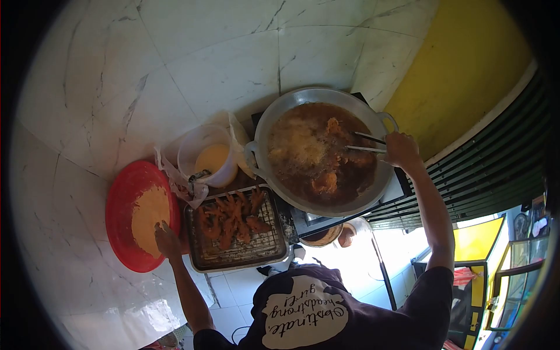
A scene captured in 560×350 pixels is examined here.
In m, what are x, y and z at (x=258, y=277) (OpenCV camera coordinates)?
(-0.184, 0.780, 1.161)

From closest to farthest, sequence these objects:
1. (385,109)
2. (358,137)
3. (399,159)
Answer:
(399,159), (358,137), (385,109)

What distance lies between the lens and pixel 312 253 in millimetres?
1227

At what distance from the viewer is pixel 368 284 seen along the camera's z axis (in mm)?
1105

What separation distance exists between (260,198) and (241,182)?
0.370 feet

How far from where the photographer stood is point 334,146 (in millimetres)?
534

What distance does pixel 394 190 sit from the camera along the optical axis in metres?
0.554

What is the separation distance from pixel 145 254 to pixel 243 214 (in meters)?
0.498

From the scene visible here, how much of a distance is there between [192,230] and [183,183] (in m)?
0.198

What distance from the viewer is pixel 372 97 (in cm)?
75.0

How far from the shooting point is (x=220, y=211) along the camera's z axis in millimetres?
621

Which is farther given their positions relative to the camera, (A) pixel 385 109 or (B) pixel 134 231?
(A) pixel 385 109

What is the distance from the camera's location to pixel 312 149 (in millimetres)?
527

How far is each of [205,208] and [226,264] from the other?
0.229 metres

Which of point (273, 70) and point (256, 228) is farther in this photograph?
point (256, 228)

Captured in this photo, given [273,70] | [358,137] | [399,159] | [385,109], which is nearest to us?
[399,159]

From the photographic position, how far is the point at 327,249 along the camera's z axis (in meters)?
1.229

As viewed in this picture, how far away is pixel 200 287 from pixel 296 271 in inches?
37.86

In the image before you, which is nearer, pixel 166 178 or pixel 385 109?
pixel 166 178

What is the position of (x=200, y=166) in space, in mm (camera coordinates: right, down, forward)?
(-336, -25, 672)

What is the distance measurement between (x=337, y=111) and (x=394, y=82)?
0.438 m

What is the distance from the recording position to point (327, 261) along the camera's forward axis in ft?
4.011

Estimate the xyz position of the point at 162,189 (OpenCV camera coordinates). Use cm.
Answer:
(-54.3, 7.8, 66.6)
